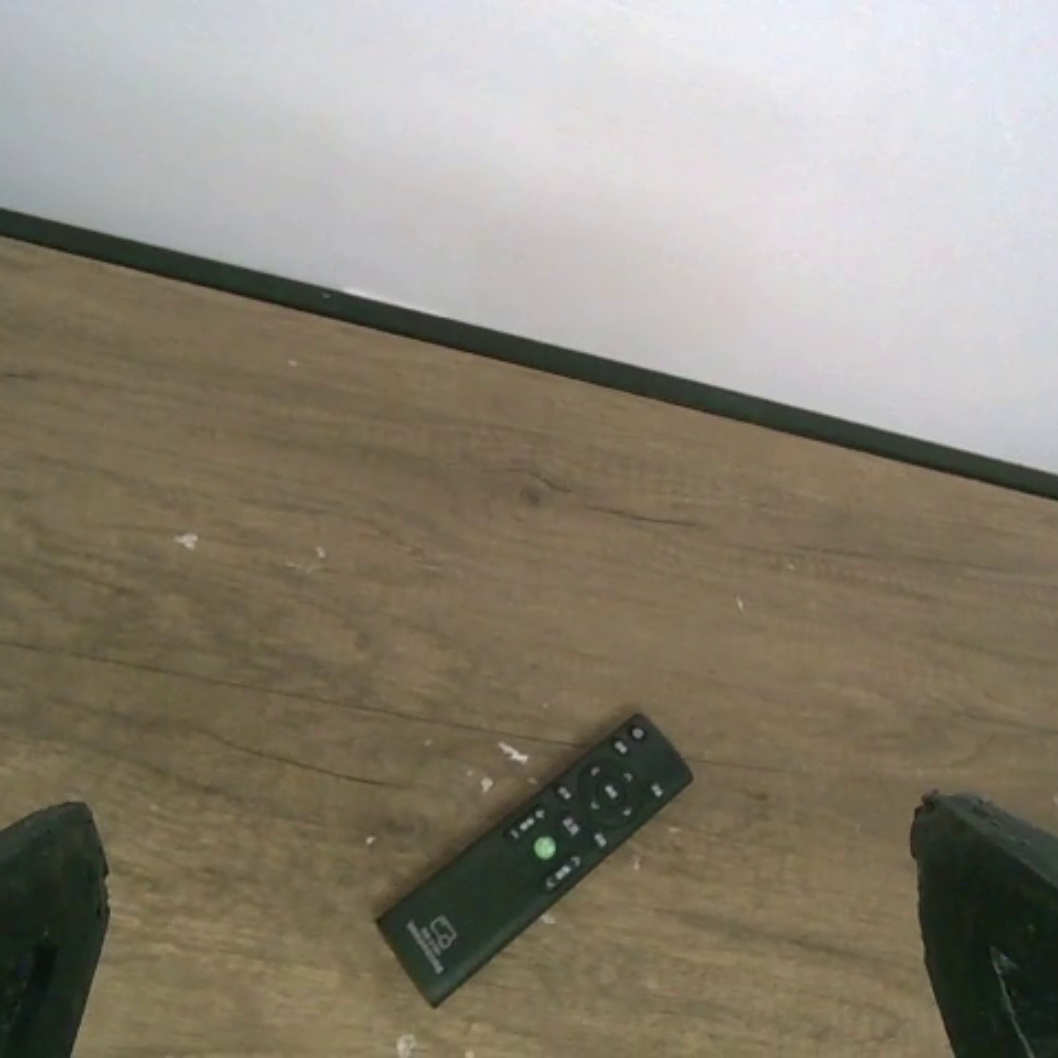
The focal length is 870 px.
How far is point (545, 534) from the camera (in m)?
0.463
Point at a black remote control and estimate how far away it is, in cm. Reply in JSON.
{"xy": [444, 931], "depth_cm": 33.7}
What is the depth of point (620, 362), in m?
0.557
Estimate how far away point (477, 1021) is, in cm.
33.6
